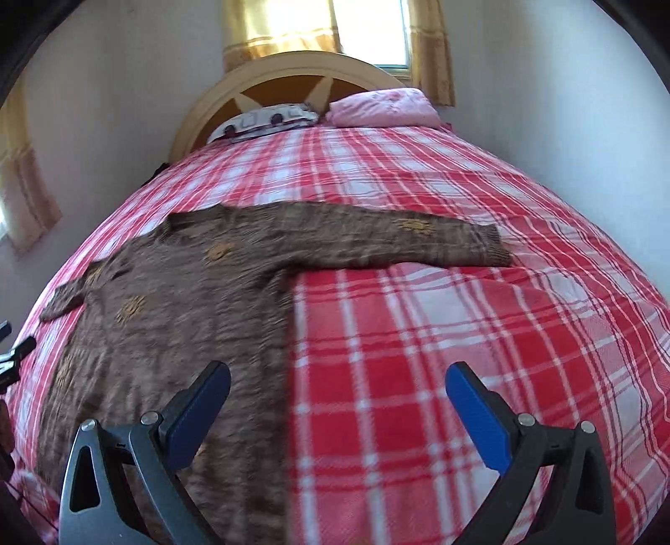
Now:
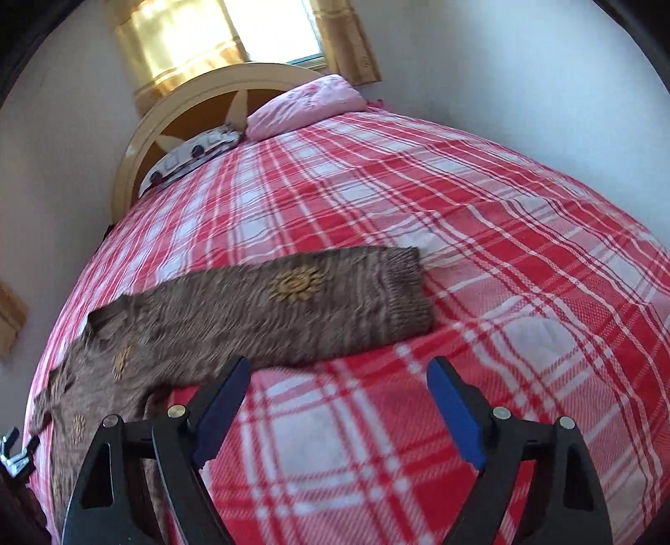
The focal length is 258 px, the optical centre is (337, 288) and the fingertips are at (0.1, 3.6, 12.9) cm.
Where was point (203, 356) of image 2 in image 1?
[343, 250]
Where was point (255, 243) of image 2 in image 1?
[366, 198]
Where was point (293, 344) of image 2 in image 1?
[427, 252]
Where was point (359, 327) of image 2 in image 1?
[471, 251]
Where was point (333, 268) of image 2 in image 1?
[439, 225]
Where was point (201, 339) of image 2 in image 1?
[336, 241]
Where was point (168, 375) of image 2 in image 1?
[303, 257]
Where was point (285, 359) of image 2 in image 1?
[422, 258]
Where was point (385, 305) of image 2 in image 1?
[484, 246]
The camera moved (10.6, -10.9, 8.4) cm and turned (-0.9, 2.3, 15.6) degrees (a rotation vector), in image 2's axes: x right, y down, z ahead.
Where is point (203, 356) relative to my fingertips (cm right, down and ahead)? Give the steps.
Same point in image 1: (343, 250)
Lens distortion: too large to triangulate
Depth ~ 21.0 cm
Right of the camera ~ -12.4 cm
Down from the camera ~ 6.2 cm
From the fingertips = (right, down, depth) - fingertips = (-12.4, 6.2, 21.0) - (0.1, 3.6, 12.9) = (-12.5, 2.6, 8.1) cm
Between the fingers? no
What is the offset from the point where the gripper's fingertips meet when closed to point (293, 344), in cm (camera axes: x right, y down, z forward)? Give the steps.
Same point in image 1: (427, 252)
Lens distortion: small
Corrected for the turn = (427, 252) rotated by (0.9, -2.3, -15.6) degrees = (403, 227)
Disparity in y = 227 - 344 = -117 px
Pixels from centre = 227 - 288 = -61 px
Depth = (focal length * move down - pixels from centre * move ahead) / disparity = (258 * (-10.9) - (-61) * 8.4) / (-117) = (-2812.2 - (-512.4)) / (-117) = -2299.8 / (-117) = 19.7 cm
Right of the camera ~ -3.5 cm
Down from the camera ~ 4.4 cm
From the fingertips = (right, down, depth) - fingertips = (-3.5, 4.4, 19.7) - (0.1, 3.6, 12.9) = (-3.6, 0.8, 6.8) cm
Between the fingers? no
